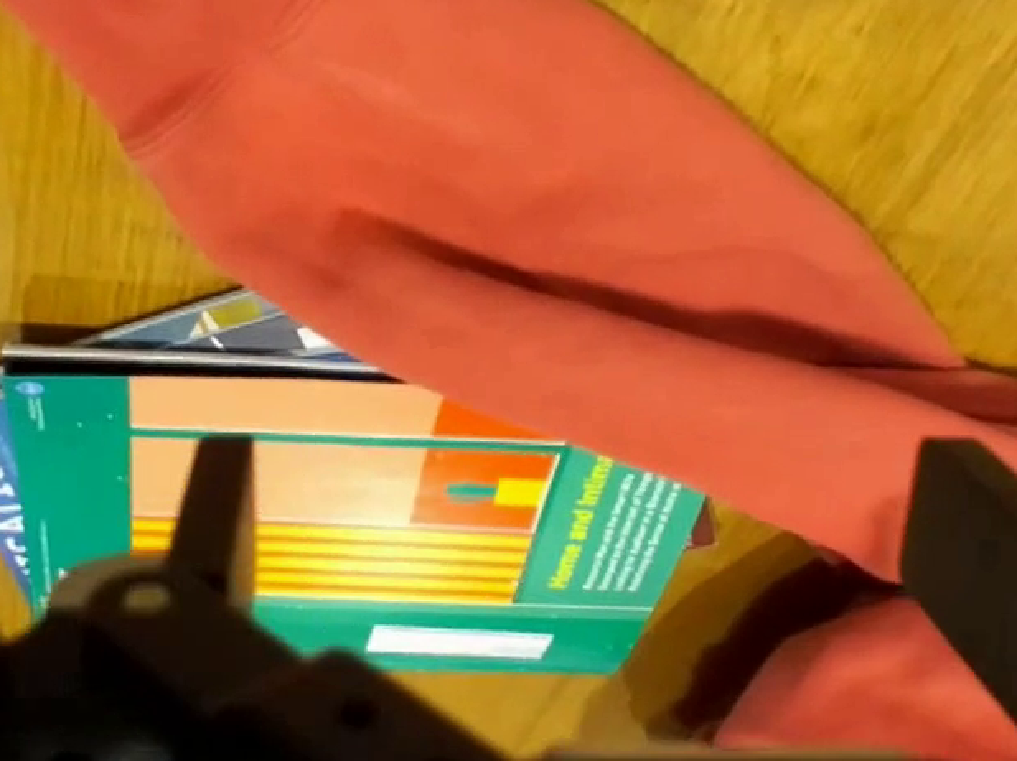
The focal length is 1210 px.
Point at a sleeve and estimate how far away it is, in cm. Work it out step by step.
Position in the image: (472, 127)
Endpoints: (418, 380), (629, 29)
Size in pixels = √((629 - 418)² + (380 - 29)²) = 410 px
Physical size ≈ 13.4 cm
Depth = focal length · physical size / size in pixels = 1210 · 13.4 / 410 = 39.5 cm
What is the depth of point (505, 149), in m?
0.381
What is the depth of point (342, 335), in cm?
40.9
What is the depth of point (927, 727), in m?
0.505
